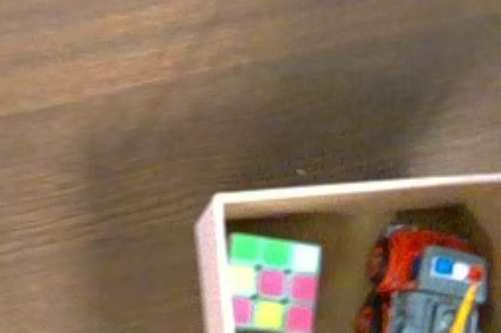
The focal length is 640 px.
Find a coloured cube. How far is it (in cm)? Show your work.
Position in the image: (273, 265)
Endpoints: (266, 330), (276, 240)
Size in pixels = sqrt((276 - 266)^2 + (330 - 240)^2) = 91 px
True size: about 5.5 cm
Distance = focal length * true size / size in pixels = 640 * 5.5 / 91 = 38.7 cm
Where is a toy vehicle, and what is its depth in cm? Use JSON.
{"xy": [427, 268], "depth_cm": 38.5}
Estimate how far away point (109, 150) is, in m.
0.459
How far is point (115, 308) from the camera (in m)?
0.440
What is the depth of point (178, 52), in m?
0.475
